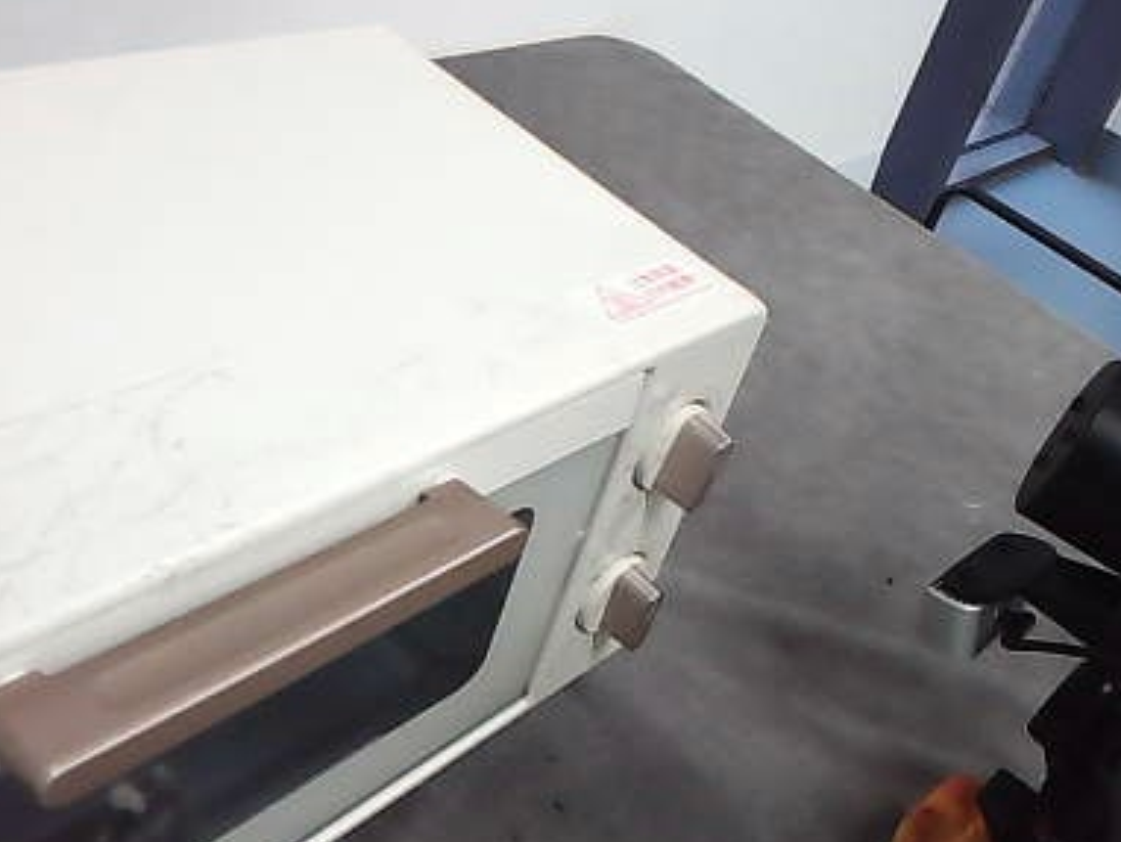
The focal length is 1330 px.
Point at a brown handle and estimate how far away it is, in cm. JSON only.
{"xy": [68, 731], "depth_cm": 26.5}
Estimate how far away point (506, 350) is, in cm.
38.8
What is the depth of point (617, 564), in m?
0.499
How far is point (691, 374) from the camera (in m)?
0.440
